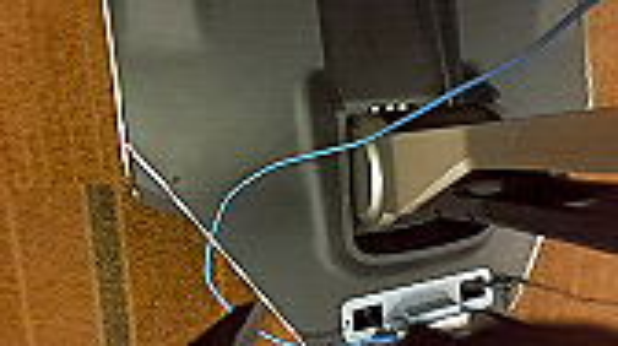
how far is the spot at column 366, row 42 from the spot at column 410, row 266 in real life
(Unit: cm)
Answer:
around 29.6 centimeters
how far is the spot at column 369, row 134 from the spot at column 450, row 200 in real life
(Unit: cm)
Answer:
around 10.1 centimeters
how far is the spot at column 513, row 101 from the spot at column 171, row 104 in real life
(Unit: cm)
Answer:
around 44.9 centimeters
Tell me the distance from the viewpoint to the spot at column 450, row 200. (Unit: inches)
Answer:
around 10.4 inches
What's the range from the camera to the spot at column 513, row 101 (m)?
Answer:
around 0.468 meters
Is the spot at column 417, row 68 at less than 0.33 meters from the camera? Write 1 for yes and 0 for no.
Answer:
0
